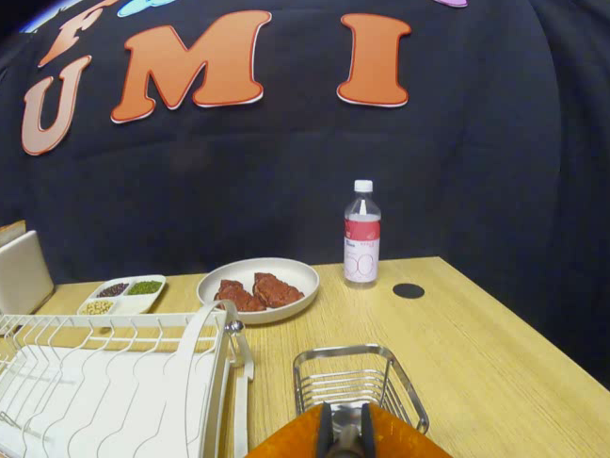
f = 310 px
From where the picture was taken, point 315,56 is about 0.566 m away.
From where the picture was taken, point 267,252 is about 0.666 m away.
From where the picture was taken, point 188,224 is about 0.639 m away.
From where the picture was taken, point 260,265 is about 0.564 m away.
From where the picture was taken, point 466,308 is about 0.408 m away.
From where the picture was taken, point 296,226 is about 0.658 m away.
